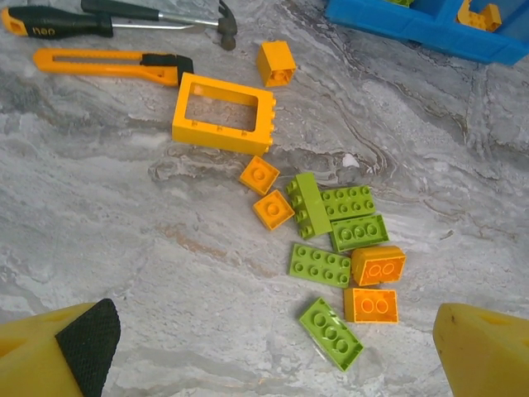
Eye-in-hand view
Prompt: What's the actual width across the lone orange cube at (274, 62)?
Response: 4.5 centimetres

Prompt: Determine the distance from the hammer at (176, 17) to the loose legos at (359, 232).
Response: 32.4 centimetres

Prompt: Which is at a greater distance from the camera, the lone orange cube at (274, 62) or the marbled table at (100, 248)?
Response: The lone orange cube

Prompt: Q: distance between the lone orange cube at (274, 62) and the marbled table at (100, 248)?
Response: 26.5 centimetres

